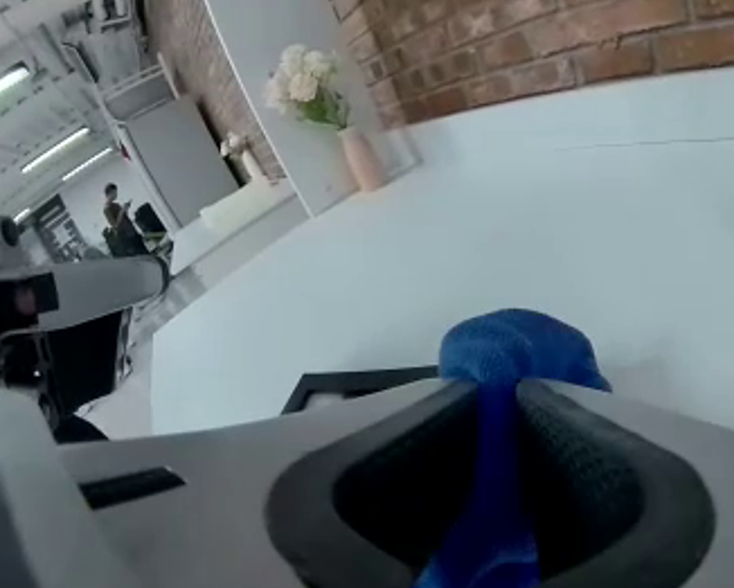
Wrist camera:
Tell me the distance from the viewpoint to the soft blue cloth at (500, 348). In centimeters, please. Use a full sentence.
In this image, the depth of the soft blue cloth at (500, 348) is roughly 11.3 cm.
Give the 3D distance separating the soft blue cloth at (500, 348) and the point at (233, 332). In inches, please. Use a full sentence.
The segment joining the soft blue cloth at (500, 348) and the point at (233, 332) has a length of 15.7 in.
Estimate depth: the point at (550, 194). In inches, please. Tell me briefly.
The point at (550, 194) sits 12.4 in from the camera.
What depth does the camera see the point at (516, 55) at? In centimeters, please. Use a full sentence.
In this image, the depth of the point at (516, 55) is roughly 41.8 cm.
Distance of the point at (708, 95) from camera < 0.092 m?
no
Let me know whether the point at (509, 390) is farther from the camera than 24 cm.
no
